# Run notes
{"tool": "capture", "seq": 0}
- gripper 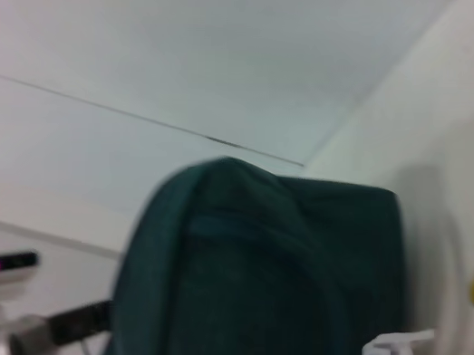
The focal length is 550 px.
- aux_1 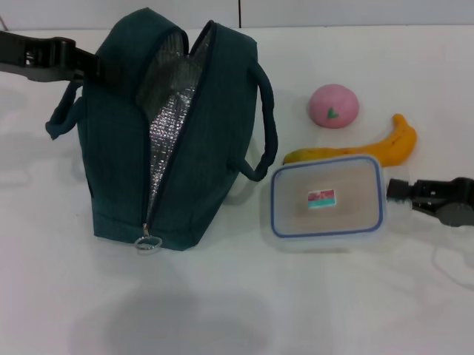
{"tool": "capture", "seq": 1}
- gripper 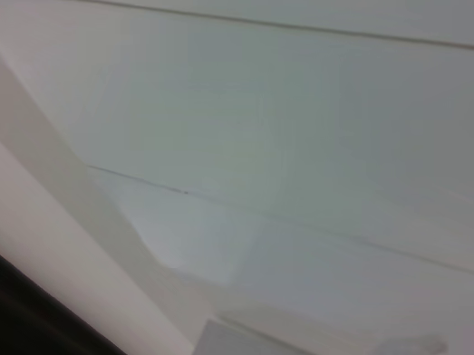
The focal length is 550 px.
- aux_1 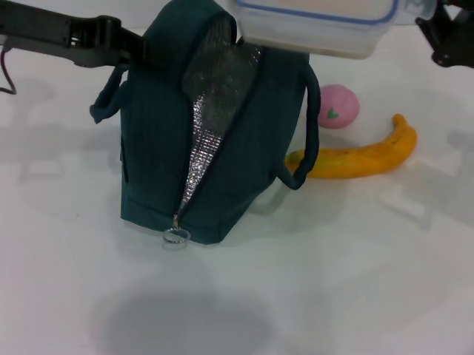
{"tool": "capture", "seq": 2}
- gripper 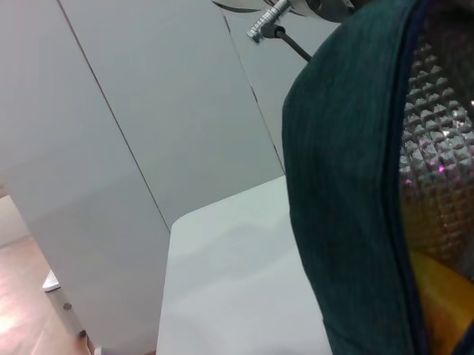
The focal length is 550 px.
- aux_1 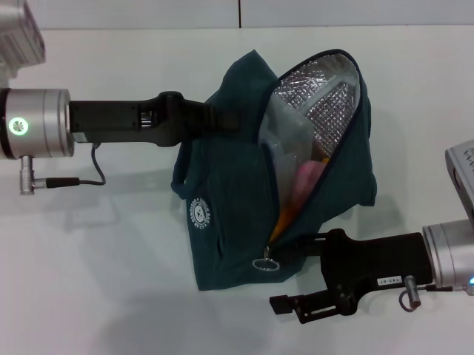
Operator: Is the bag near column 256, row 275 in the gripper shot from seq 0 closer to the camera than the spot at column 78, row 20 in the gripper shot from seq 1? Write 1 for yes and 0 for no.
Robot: 1
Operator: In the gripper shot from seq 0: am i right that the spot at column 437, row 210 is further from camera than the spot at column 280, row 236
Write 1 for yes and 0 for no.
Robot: 1
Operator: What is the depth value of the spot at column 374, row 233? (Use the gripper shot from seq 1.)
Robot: 75.0 cm
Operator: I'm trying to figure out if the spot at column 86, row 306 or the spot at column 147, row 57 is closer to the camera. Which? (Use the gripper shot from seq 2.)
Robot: the spot at column 147, row 57
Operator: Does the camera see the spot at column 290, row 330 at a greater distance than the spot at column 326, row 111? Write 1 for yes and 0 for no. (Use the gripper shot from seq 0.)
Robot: 0
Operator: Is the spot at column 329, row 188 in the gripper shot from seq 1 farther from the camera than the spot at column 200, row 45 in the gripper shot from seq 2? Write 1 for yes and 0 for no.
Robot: 0
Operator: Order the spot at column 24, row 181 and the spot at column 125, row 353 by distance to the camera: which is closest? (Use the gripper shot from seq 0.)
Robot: the spot at column 125, row 353
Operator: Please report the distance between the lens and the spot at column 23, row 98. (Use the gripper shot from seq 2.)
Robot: 149.5 cm
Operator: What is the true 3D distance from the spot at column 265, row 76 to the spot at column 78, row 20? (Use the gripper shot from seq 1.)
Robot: 24.0 cm
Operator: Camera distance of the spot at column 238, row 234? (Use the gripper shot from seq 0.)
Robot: 34.1 cm
